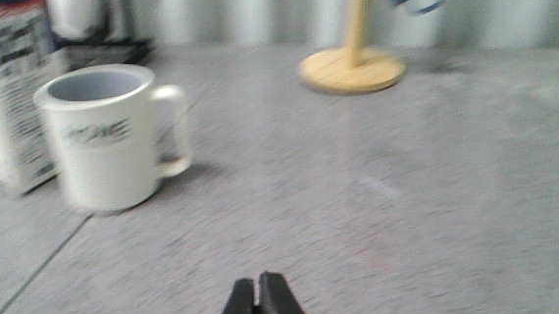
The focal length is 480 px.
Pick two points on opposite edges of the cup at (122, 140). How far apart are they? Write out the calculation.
True span: about 11.9 cm
Edge pixels: (99, 66), (141, 201)
Apparent span = sqrt((141 - 99)^2 + (201 - 66)^2) = 141 px
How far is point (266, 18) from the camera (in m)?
0.763
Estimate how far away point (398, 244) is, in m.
0.348
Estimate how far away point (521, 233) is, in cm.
35.1
